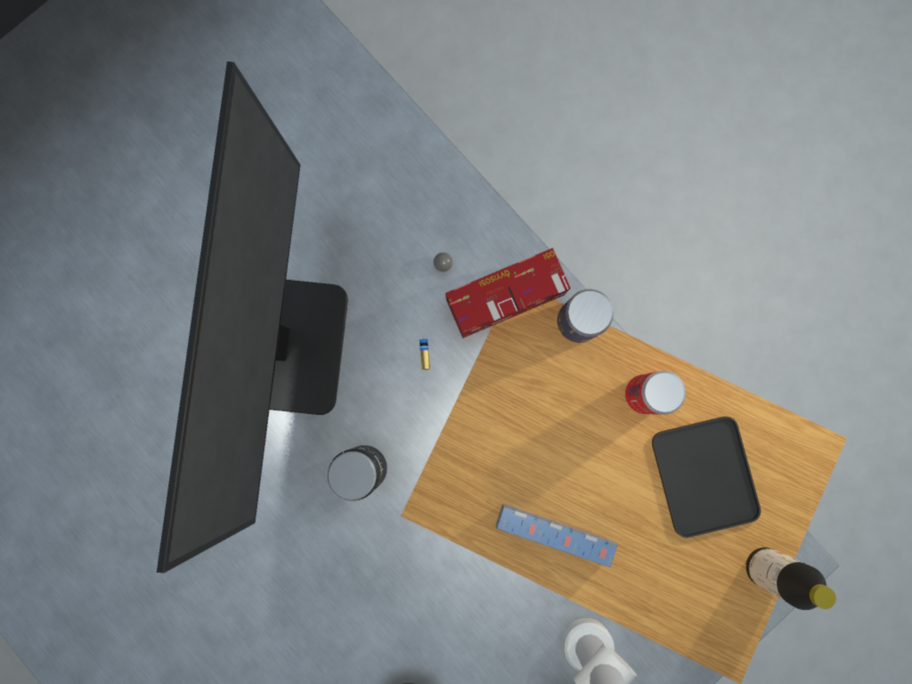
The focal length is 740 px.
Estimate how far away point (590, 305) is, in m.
1.13
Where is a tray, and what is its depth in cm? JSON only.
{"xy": [705, 476], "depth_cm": 121.0}
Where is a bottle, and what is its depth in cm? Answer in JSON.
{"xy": [789, 579], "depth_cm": 105.6}
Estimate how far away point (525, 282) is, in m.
1.17
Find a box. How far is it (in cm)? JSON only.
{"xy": [508, 292], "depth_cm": 116.8}
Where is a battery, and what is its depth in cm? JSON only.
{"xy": [424, 354], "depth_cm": 122.2}
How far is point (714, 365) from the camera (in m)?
1.98
